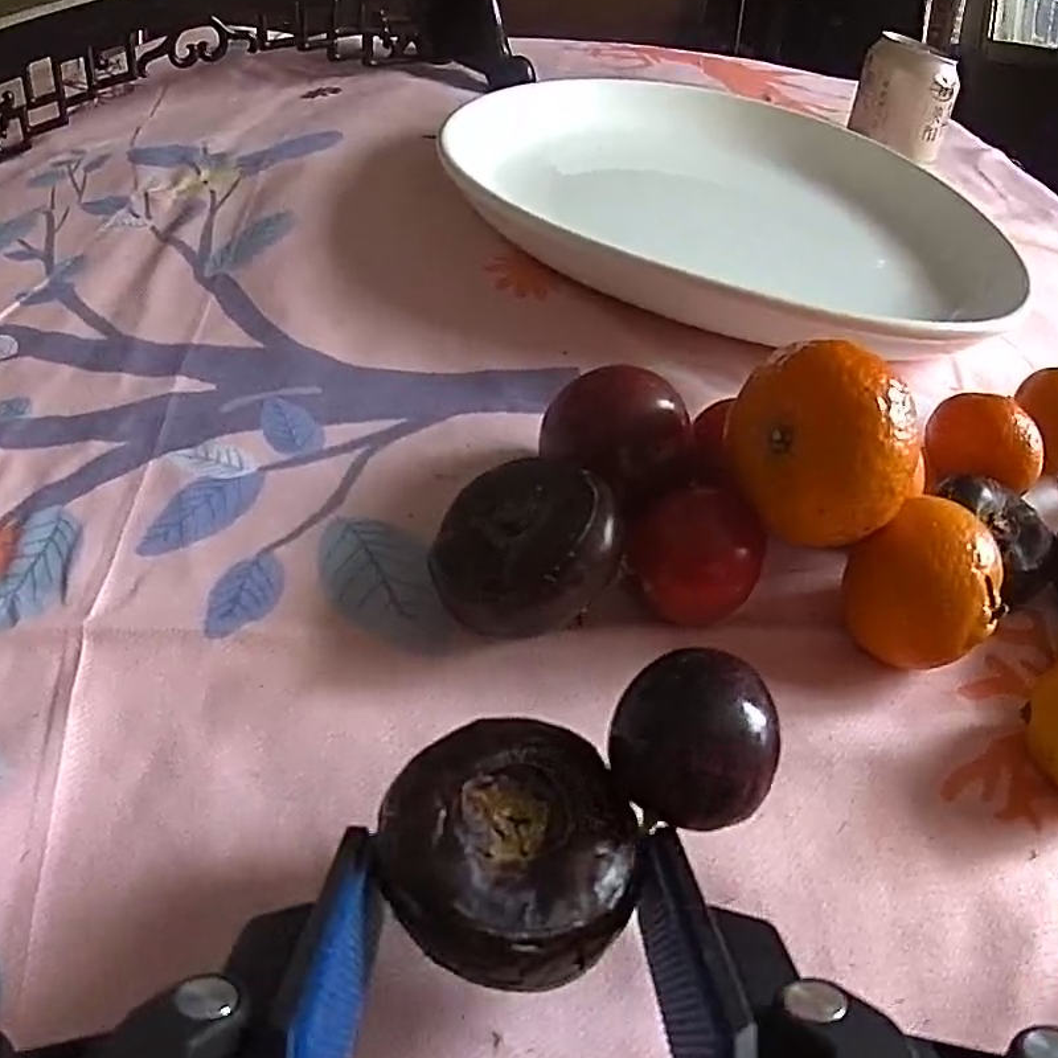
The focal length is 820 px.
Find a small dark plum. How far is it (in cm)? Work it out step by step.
Position in the image: (693, 728)
Opposite edges: (694, 648), (694, 829)
Size in the image = 829 − 648 = 181 px
Actual size ≈ 2.8 cm
Depth = focal length × actual size / size in the image = 820 × 2.8 / 181 = 12.7 cm
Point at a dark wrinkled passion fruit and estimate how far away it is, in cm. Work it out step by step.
Position in the image: (503, 836)
Opposite edges: (438, 741), (584, 969)
Size in the image = √((584 − 438)² + (969 − 741)²) = 271 px
Actual size ≈ 4.1 cm
Depth = focal length × actual size / size in the image = 820 × 4.1 / 271 = 12.4 cm
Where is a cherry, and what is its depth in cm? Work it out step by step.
Position in the image: (693, 556)
Opposite edges: (642, 592), (755, 516)
Size in the image = √((755 − 642)² + (592 − 516)²) = 136 px
Actual size ≈ 3.1 cm
Depth = focal length × actual size / size in the image = 820 × 3.1 / 136 = 18.7 cm
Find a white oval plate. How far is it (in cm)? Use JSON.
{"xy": [730, 214], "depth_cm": 31.7}
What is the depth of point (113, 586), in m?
0.18
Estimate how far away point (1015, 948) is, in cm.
13.8
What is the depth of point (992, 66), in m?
1.63
